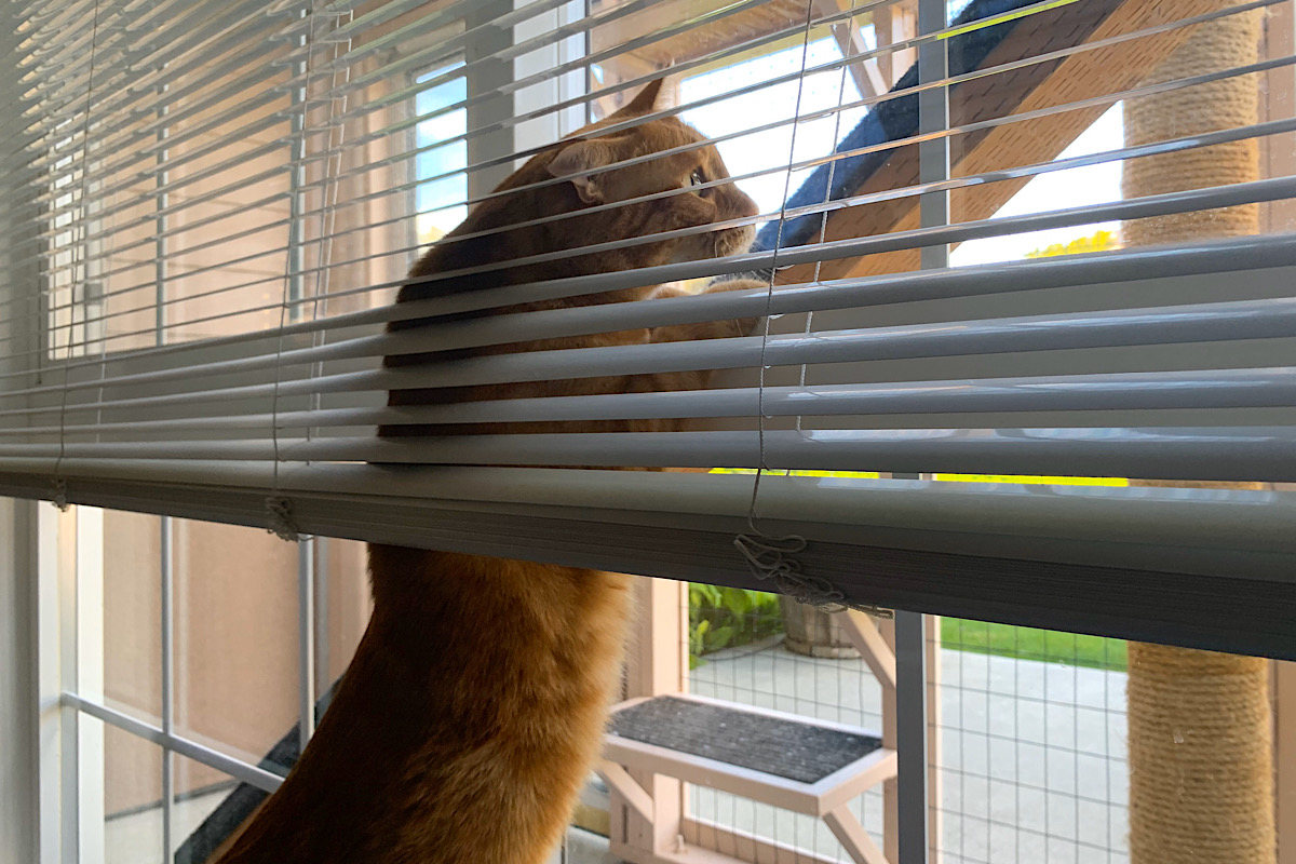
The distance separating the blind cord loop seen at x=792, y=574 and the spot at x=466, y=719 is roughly 32.8 centimetres.
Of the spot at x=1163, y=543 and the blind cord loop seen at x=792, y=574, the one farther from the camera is the blind cord loop seen at x=792, y=574.
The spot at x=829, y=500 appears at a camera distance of 60.1 centimetres.
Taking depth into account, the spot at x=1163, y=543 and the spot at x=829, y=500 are 15.2 centimetres apart.
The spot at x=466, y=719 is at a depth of 85.1 centimetres.
